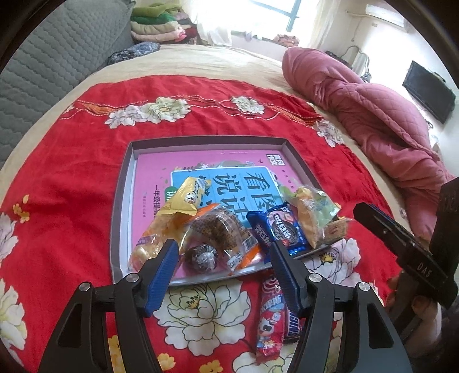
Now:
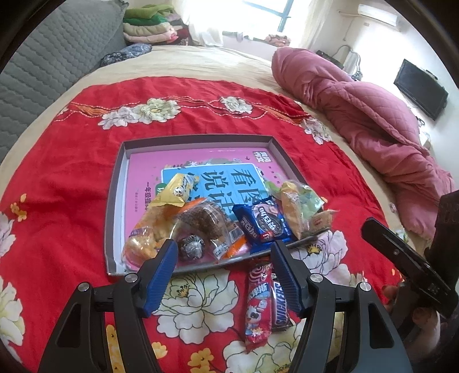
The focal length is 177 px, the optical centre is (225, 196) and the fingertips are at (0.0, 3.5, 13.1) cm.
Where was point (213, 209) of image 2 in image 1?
[227, 217]
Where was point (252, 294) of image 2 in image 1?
[265, 306]
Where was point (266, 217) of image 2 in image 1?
[282, 225]
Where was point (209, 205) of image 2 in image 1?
[223, 213]
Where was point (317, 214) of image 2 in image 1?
[333, 223]
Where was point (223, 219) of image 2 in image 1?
[237, 228]
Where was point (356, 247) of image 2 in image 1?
[368, 255]
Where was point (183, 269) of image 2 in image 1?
[193, 280]
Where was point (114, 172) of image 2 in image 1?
[121, 174]
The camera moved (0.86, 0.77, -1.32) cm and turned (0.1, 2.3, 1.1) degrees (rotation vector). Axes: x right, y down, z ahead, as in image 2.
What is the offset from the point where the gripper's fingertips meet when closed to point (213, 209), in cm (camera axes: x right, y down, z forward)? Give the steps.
Match in image 1: (227, 217)
Lens distortion: small
With the camera's turn undone = (227, 217) rotated by (-0.1, -2.3, -1.1) degrees = (220, 217)
Parallax in y = 217 − 209 = 8 px, too small to triangulate
Depth ≈ 19.7 cm
Right of the camera = (x − centre x) × depth ÷ focal length = (213 − 225) × 19.7 ÷ 177 = -1.3 cm
Down from the camera = (y − centre y) × depth ÷ focal length = (209 − 196) × 19.7 ÷ 177 = 1.4 cm
From the fingertips = (right, down, depth) − fingertips = (-1.3, 1.4, 19.7) − (0.0, 3.5, 13.1) = (-1.3, -2.1, 6.6) cm
If I closed now, would that point be between the fingertips? no
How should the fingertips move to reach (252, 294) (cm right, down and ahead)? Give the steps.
Match in image 1: (265, 306)
Lens distortion: too large to triangulate
Depth ≈ 17.1 cm
Right of the camera ≈ 2.9 cm
Down from the camera ≈ 10.7 cm
From the fingertips = (right, down, depth) − fingertips = (2.9, 10.7, 17.1) − (0.0, 3.5, 13.1) = (2.9, 7.2, 4.0) cm
If I closed now, would that point be between the fingertips? no
